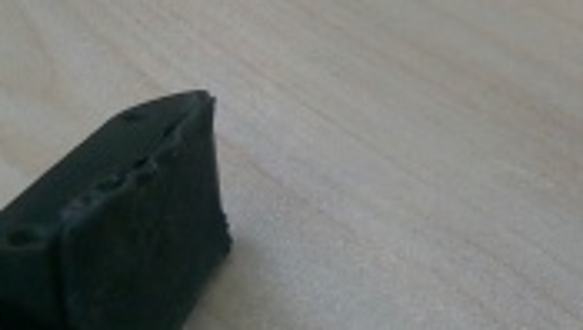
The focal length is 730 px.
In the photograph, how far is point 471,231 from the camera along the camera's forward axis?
0.10 meters

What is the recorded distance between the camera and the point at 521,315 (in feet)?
0.31

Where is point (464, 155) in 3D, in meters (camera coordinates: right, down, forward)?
(0.026, -0.001, 0.108)

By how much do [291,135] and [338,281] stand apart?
0.03m

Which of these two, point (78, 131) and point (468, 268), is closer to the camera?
point (468, 268)

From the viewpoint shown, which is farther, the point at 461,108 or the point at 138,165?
the point at 461,108

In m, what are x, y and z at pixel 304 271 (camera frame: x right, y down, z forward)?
(0.002, 0.014, 0.103)

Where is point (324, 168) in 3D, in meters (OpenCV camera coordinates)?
(0.005, 0.000, 0.111)

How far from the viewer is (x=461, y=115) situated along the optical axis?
0.11 m

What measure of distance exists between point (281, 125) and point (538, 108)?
4.1 centimetres

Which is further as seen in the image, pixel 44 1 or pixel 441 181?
pixel 44 1

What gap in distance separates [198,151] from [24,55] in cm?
6.4

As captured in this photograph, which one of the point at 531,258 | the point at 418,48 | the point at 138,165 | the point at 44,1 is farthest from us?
the point at 44,1

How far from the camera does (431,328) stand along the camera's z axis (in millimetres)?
95

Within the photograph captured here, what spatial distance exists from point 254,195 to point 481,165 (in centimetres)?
3.4

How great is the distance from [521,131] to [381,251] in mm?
29

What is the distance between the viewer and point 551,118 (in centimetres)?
10.9

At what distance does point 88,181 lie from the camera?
72 millimetres

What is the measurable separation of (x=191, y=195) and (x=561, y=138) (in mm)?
57

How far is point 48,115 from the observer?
0.413ft

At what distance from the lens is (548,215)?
10.0 centimetres

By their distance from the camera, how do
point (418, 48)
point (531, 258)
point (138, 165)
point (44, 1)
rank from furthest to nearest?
1. point (44, 1)
2. point (418, 48)
3. point (531, 258)
4. point (138, 165)

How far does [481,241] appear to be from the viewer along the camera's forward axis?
3.95 inches
